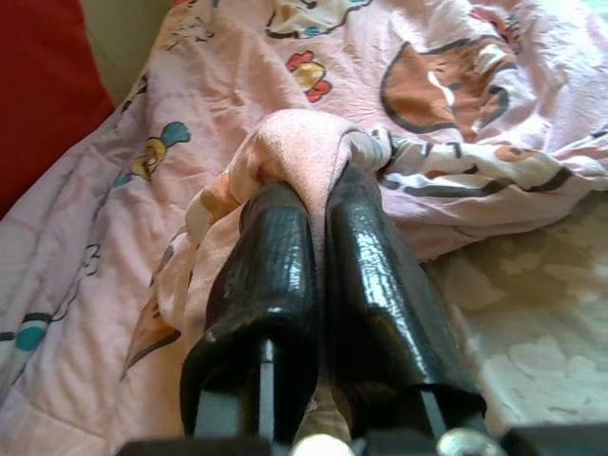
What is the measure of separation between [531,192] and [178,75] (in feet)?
1.85

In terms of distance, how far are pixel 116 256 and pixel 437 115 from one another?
1.391 feet

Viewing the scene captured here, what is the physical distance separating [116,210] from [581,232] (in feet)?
1.76

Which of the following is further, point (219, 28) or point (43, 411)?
point (219, 28)

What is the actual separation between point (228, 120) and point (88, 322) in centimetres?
32.6

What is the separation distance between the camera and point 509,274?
347 millimetres

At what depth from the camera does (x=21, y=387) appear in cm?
39.7

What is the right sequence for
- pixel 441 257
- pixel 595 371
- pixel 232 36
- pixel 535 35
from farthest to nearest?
1. pixel 232 36
2. pixel 535 35
3. pixel 441 257
4. pixel 595 371

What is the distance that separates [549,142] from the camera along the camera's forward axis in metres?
0.38

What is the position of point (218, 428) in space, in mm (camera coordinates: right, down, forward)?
(-13, 34, 63)

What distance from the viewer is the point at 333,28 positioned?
2.109 ft

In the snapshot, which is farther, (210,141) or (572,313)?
(210,141)

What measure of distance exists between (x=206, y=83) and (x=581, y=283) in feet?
1.90

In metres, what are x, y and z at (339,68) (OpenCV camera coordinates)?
(0.062, -0.238, 0.578)

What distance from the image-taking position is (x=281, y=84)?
56.6cm

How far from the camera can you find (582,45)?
431 mm

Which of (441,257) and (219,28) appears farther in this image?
(219,28)

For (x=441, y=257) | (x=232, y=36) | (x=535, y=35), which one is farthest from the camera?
(x=232, y=36)

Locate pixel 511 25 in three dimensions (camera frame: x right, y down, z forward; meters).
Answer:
(0.287, -0.269, 0.505)

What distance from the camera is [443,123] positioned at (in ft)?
1.44

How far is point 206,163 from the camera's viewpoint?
516 mm

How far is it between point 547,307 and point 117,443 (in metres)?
0.37

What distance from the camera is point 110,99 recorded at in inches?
27.84
